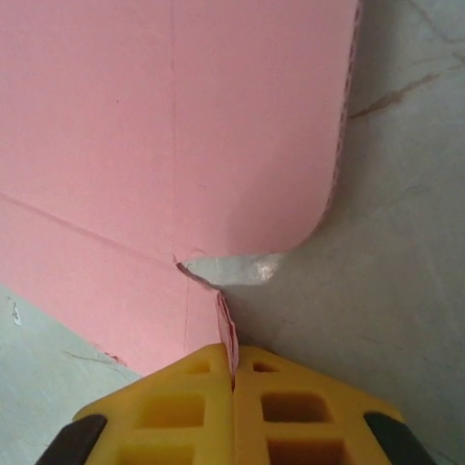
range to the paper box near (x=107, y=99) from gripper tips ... 6.8 centimetres
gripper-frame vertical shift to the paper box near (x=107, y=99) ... 5.5 centimetres up
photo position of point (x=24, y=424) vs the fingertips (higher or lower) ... lower
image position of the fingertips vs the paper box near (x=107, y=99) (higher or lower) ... lower
